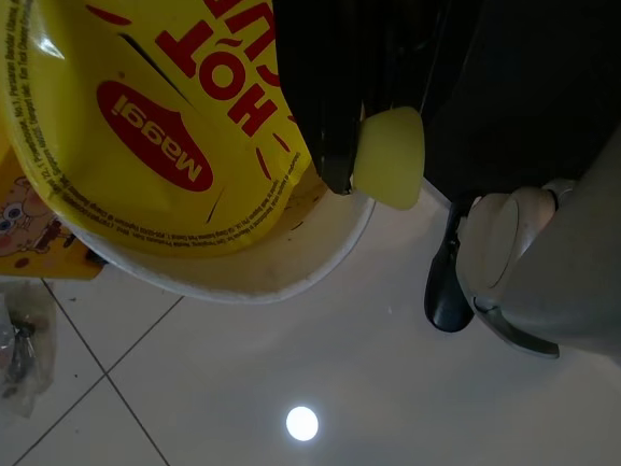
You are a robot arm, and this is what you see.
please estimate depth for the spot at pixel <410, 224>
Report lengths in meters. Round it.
0.62 meters.

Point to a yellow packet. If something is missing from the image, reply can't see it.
<13, 237>

